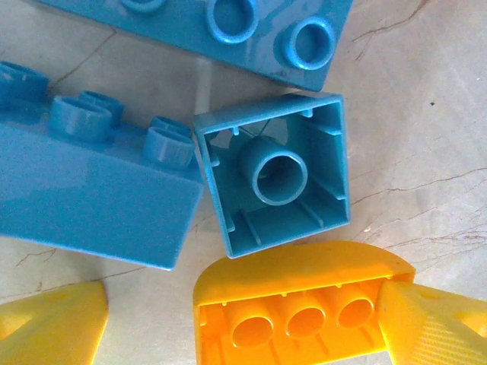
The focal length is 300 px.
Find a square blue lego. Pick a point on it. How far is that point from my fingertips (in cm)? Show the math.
Where the fingertips would meet: at (241, 296), depth ≈ 9.3 cm
Square blue lego: at (275, 152), depth ≈ 6.5 cm
Ahead = object depth - fingertip depth = 6.5 - 9.3 = -2.8 cm
Right of the fingertips ≈ 0.7 cm
Down from the fingertips ≈ -4.2 cm
Total distance = √(ahead² + right² + down²) = √((-2.8)² + 0.7² + (-4.2)²) = 5.1 cm
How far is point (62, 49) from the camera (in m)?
0.068
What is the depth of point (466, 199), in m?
0.112
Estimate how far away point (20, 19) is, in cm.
6.4
